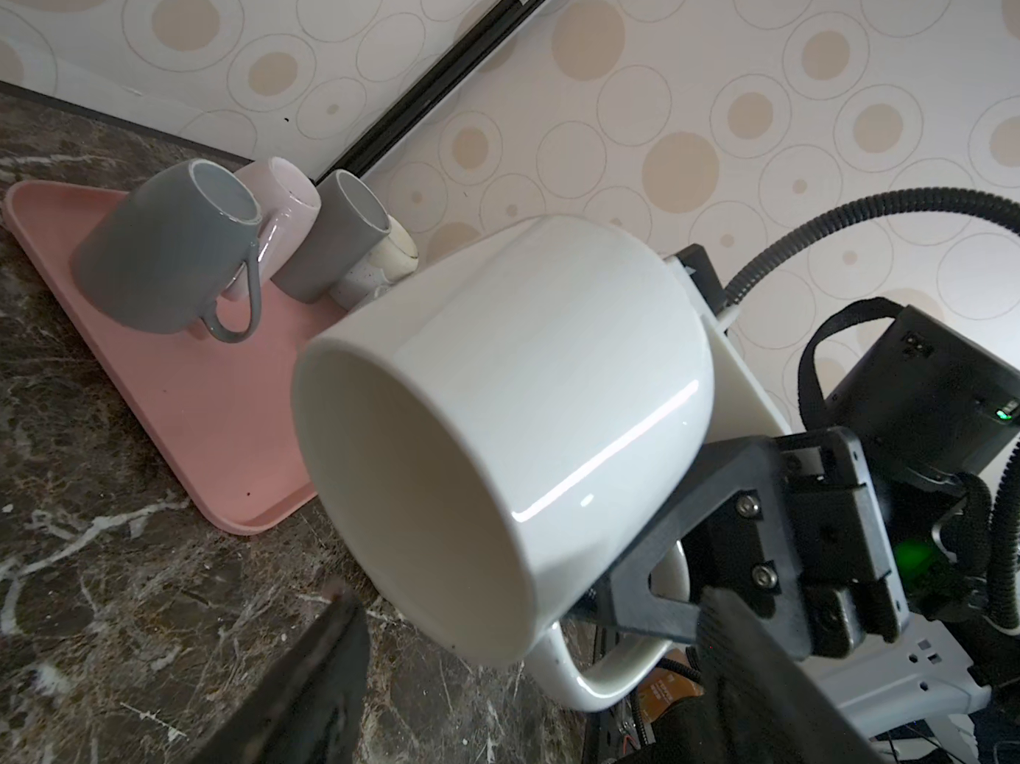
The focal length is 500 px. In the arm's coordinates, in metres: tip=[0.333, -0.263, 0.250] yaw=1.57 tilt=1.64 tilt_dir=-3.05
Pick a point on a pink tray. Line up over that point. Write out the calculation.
Pink tray: pixel (197, 392)
Spot straight below the gripper: below the picture
Gap right in the picture ≈ -0.085 m
Gap up in the picture ≈ 0.252 m
Picture right, in the arm's axes = (cos(yaw), sin(yaw)) = (cos(1.57), sin(1.57)) = (0.001, 1.000)
Picture up, in the arm's axes = (-sin(yaw), cos(yaw)) = (-1.000, 0.001)
Move = gap right * picture right + gap up * picture up = -0.085 * (0.001, 1.000) + 0.252 * (-1.000, 0.001) = (-0.252, -0.085) m
Goal = tip + move = (0.333, -0.263) + (-0.252, -0.085) = (0.081, -0.348) m
Distance to move = sqrt((-0.252)^2 + (-0.085)^2) = 0.266 m
Lined up already (within 0.02 m)? 0.266 >= 0.02, so no
